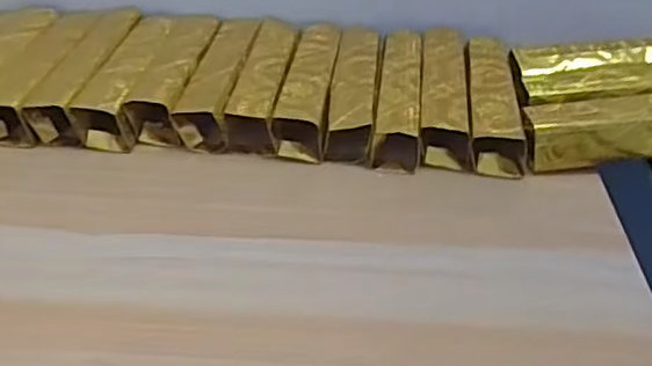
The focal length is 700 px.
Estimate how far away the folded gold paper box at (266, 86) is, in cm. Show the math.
Endpoints: (272, 18), (245, 151)
True size ≈ 8.9 cm
Apparent size = √((272 - 245)² + (151 - 18)²) = 136 px
Distance = focal length · true size / apparent size = 700 · 8.9 / 136 = 45.8 cm
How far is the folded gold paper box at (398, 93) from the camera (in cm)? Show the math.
Endpoints: (411, 31), (393, 168)
True size ≈ 8.9 cm
Apparent size = √((411 - 393)² + (168 - 31)²) = 138 px
Distance = focal length · true size / apparent size = 700 · 8.9 / 138 = 45.1 cm
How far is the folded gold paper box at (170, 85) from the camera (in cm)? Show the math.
Endpoints: (189, 16), (148, 141)
True size ≈ 8.6 cm
Apparent size = √((189 - 148)² + (141 - 16)²) = 132 px
Distance = focal length · true size / apparent size = 700 · 8.6 / 132 = 45.6 cm
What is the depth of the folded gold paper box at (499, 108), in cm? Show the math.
Endpoints: (493, 38), (499, 177)
True size ≈ 8.9 cm
Apparent size = √((499 - 493)² + (177 - 38)²) = 139 px
Distance = focal length · true size / apparent size = 700 · 8.9 / 139 = 44.8 cm
